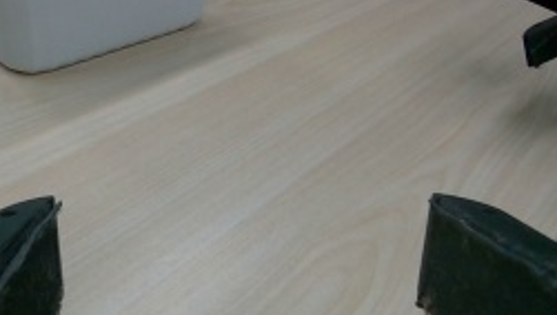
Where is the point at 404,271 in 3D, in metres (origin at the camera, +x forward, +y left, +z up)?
(0.222, -0.055, -0.051)

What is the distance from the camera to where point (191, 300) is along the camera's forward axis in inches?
7.13

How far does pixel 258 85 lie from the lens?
11.77 inches

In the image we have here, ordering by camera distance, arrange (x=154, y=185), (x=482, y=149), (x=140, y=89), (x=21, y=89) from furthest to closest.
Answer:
(x=482, y=149) > (x=140, y=89) > (x=21, y=89) > (x=154, y=185)

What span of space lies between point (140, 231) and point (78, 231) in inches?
1.02

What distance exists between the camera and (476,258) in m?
0.086

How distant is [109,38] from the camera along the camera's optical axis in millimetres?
273

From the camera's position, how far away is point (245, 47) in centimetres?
32.9

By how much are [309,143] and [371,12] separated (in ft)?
0.629

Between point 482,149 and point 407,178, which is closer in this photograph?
point 407,178

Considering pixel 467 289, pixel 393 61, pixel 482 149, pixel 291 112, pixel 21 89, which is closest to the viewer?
pixel 467 289

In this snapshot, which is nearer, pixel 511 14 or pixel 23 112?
pixel 23 112

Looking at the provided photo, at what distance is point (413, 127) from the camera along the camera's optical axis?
0.309 meters

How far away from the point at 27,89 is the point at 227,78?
115 millimetres

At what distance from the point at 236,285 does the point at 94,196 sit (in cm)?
7.4

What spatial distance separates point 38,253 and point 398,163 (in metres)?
0.228

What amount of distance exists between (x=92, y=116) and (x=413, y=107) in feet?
0.657

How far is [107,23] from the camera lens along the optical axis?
26.5cm

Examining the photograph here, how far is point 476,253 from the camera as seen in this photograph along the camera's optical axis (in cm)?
8.6

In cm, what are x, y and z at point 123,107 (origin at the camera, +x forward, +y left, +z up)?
(25.2, 8.4, 2.7)

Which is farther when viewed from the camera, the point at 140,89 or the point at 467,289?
the point at 140,89

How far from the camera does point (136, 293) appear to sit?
17.6cm

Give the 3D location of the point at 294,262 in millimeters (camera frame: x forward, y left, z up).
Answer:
(208, -6, -45)
